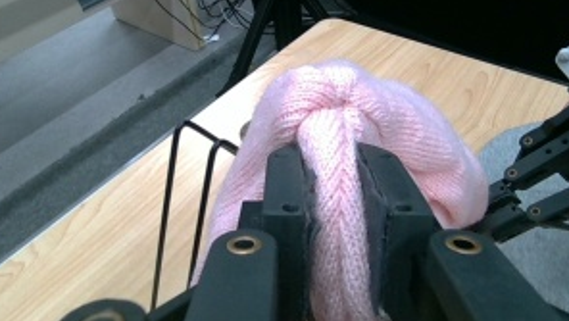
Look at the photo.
Which object lies further away from the lens, the point at x=156, y=241 or the point at x=98, y=6?
point at x=98, y=6
Compare the point at x=172, y=116 with the point at x=47, y=35: which one is closer to the camera?
point at x=47, y=35
Depth of the point at x=37, y=225 from the viewer? (Unit: cm)
115.7
